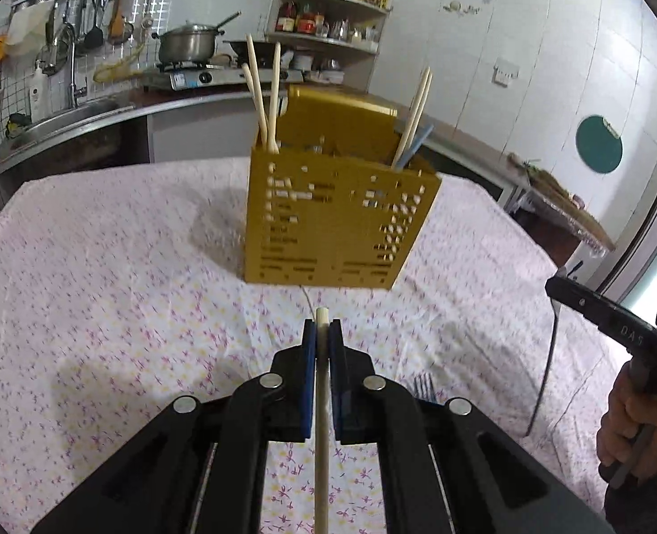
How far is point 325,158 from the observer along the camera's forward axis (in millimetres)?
181

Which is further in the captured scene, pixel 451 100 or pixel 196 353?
pixel 451 100

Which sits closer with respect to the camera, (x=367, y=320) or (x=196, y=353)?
(x=196, y=353)

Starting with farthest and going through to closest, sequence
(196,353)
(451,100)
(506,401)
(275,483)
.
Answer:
(451,100)
(506,401)
(196,353)
(275,483)

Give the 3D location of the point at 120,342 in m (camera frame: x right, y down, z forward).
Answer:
(-0.166, 0.062, 0.170)

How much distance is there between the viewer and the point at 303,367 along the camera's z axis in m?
0.09

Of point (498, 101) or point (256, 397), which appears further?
point (498, 101)

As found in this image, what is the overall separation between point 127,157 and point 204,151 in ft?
1.09

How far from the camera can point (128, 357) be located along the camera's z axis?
0.17m

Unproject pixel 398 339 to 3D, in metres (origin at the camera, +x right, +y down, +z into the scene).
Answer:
(0.065, 0.067, 0.245)

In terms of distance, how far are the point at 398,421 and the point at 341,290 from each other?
21.3 cm

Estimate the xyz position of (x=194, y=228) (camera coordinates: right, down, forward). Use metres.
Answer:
(-0.149, -0.042, 0.282)

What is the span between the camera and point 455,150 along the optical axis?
101.9 cm

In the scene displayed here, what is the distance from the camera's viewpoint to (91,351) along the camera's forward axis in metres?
0.15

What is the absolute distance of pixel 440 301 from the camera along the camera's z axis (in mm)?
293

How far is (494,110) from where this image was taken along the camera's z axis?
1226 millimetres

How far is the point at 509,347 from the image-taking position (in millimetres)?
264

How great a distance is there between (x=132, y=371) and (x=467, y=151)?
1.24 metres

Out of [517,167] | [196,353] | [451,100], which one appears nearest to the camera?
[196,353]

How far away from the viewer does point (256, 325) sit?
221 millimetres

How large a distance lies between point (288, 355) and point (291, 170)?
0.438 feet

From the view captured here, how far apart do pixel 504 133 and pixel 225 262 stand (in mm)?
1718

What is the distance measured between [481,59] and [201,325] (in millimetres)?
1849
